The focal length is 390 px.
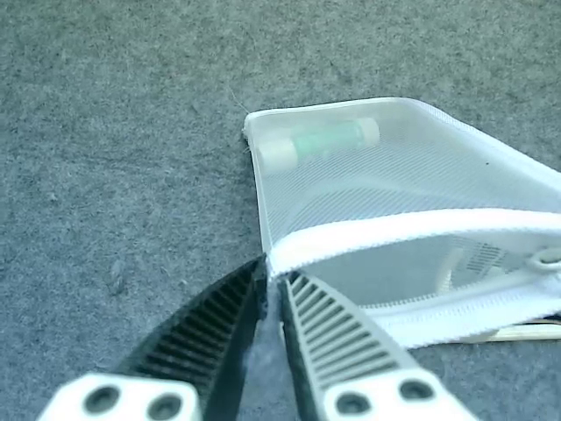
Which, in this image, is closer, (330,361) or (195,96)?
(330,361)

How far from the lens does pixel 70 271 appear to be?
298 mm

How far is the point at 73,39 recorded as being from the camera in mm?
309

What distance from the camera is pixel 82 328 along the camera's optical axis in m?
0.296

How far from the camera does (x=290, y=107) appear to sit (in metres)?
0.305

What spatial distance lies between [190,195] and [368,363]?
23.8cm

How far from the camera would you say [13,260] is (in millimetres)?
299

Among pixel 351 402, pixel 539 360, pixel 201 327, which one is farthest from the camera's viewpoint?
pixel 539 360

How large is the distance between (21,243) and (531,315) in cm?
32.5

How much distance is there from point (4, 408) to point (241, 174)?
0.248m

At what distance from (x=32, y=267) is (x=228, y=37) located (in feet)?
0.751

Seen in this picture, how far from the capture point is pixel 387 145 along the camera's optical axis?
11.62 inches

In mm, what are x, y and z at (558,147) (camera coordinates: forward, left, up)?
(303, -213, 47)

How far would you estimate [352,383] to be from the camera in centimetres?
7.6

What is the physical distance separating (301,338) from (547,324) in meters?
0.282

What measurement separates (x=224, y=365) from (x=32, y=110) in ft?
0.992

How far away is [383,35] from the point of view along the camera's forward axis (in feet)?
1.013

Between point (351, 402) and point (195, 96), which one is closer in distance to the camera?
point (351, 402)

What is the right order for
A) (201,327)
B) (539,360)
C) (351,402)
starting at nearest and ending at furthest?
(351,402) → (201,327) → (539,360)

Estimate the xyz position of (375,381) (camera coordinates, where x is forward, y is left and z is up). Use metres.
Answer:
(0.076, -0.018, -0.033)

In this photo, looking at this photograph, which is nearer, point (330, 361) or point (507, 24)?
point (330, 361)

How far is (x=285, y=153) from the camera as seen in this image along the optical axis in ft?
0.972

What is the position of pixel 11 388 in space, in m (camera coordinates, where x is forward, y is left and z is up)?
(0.293, 0.199, -0.133)
